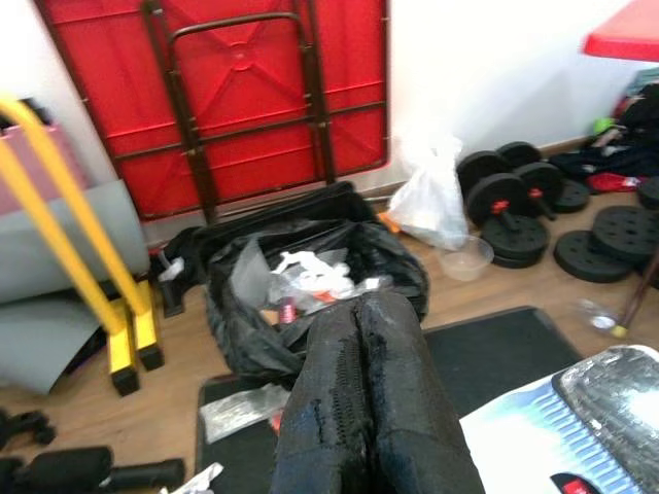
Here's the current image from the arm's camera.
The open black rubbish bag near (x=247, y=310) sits 911 millimetres from the camera.
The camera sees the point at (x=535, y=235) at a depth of 1290 millimetres.
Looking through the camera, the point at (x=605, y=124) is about 1663 millimetres away.
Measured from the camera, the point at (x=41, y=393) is 1033 millimetres away.
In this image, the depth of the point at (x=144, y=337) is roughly 1146 millimetres.
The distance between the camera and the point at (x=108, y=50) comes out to 1047 millimetres.
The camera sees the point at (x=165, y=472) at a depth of 871 millimetres.
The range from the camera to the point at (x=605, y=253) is 1234 millimetres.
